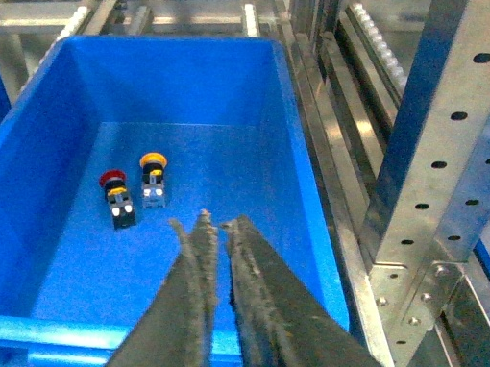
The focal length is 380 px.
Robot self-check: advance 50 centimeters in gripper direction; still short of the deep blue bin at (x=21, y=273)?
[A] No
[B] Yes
[A] No

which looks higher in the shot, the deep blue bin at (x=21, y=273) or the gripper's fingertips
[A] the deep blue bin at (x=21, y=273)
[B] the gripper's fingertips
[B] the gripper's fingertips

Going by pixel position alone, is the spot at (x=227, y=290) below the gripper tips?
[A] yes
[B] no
[A] yes

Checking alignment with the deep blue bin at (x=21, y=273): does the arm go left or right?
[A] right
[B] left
[B] left

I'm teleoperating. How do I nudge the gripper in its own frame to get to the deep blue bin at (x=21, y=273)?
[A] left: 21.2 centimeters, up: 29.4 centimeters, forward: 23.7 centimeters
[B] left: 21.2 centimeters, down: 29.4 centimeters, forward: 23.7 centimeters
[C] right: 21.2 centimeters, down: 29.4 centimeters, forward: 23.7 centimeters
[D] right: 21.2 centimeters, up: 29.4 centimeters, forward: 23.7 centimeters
[B] left: 21.2 centimeters, down: 29.4 centimeters, forward: 23.7 centimeters

